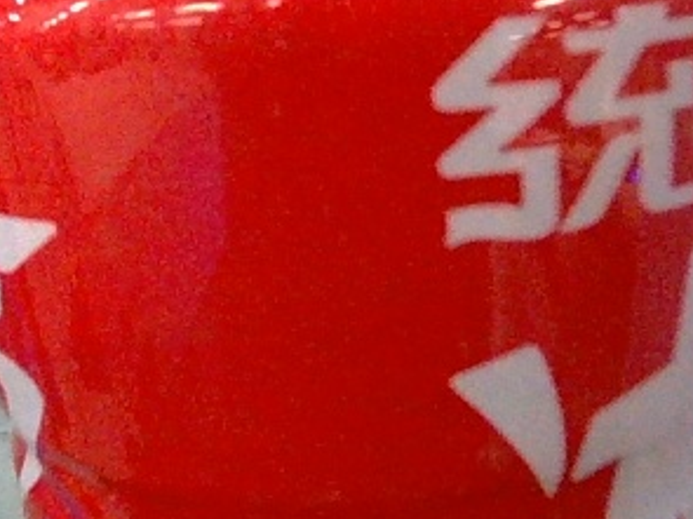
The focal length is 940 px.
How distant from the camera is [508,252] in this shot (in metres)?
0.06

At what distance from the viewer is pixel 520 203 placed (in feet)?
0.19

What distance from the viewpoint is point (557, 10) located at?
55 mm

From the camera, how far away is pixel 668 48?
5.8cm

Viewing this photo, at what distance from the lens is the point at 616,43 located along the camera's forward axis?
2.24 inches

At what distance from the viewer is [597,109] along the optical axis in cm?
5.8

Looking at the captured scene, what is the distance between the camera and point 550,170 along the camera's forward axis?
0.06m

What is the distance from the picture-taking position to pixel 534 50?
0.06 m

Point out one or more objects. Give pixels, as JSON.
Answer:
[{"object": "drink", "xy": [341, 268]}]
